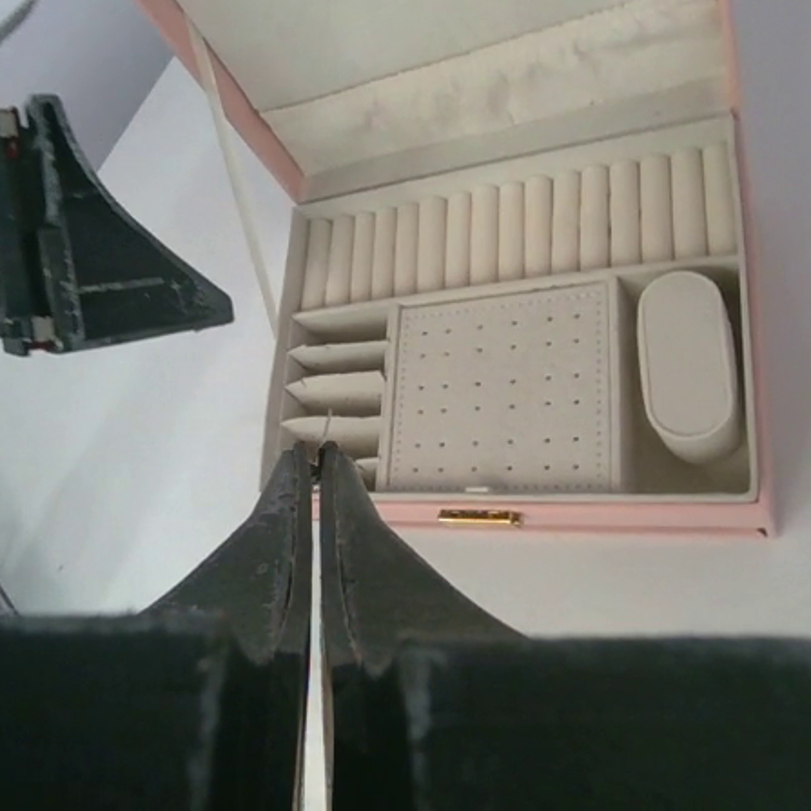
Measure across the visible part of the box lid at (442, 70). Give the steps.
True span ~ 23.5 cm
Endpoints: (216, 70), (730, 70)
Span in the image = 730 - 216 = 514 px
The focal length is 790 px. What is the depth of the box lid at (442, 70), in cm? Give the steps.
Depth = focal length * true span / span in the image = 790 * 23.5 / 514 = 36.1 cm
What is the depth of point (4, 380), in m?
0.671
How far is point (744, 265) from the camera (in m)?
0.308
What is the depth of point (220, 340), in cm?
55.4
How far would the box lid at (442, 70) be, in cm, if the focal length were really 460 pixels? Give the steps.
Depth = focal length * true span / span in the image = 460 * 23.5 / 514 = 21.0 cm
